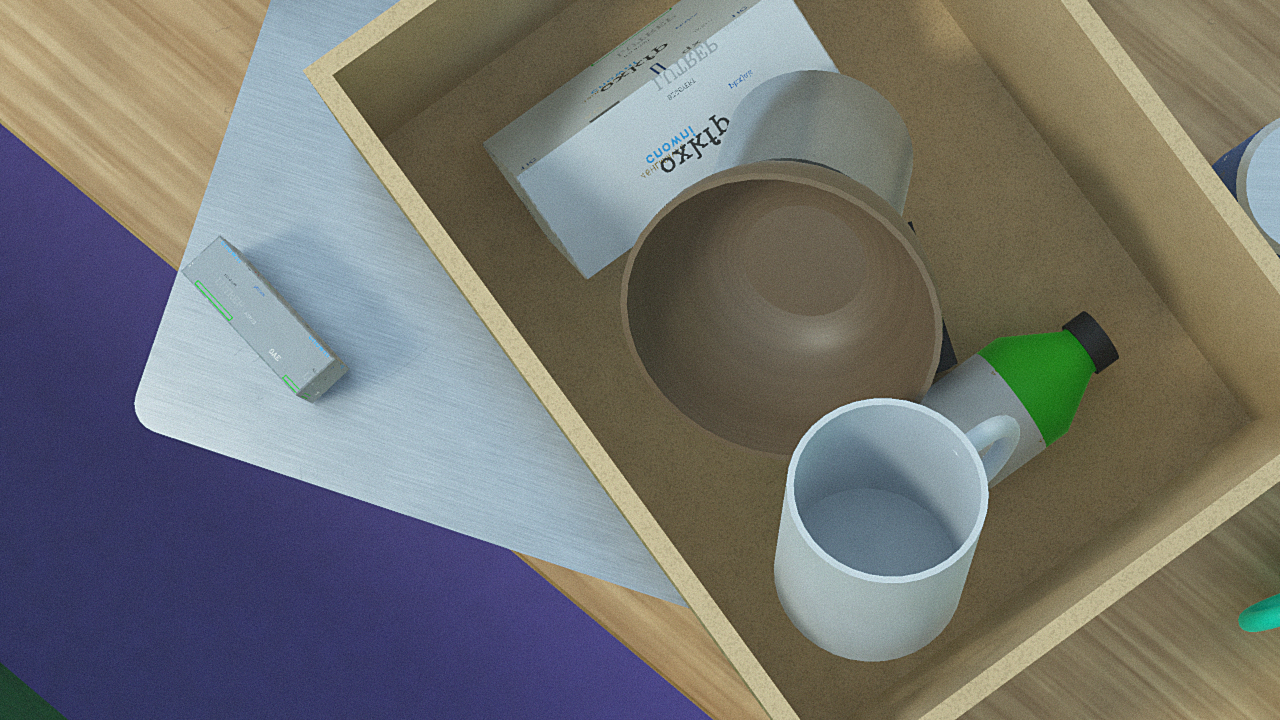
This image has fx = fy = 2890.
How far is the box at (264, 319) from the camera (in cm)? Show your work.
Actual size ≈ 9.6 cm
Edge pixels: (202, 252), (328, 388)
Apparent size = sqrt((328 - 202)^2 + (388 - 252)^2) = 185 px
Distance = focal length * actual size / apparent size = 2890 * 9.6 / 185 = 150.0 cm
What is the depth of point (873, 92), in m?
1.367
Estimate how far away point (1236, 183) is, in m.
1.394
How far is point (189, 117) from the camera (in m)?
1.503
